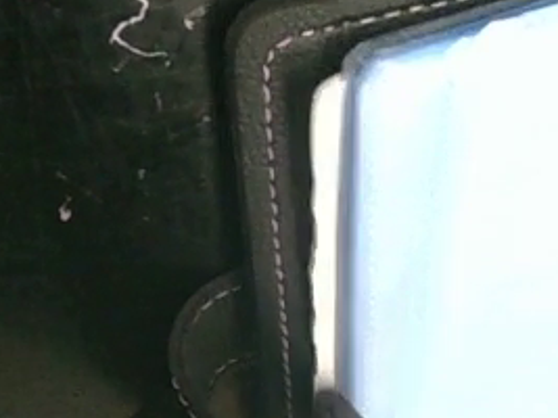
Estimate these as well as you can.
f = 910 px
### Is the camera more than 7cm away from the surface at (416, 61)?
yes

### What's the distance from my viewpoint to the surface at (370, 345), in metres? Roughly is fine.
0.14m

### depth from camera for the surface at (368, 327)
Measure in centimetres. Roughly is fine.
13cm

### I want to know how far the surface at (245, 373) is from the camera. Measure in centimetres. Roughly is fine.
15cm

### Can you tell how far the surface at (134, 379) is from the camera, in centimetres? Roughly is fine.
14cm

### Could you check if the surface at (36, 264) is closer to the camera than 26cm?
yes

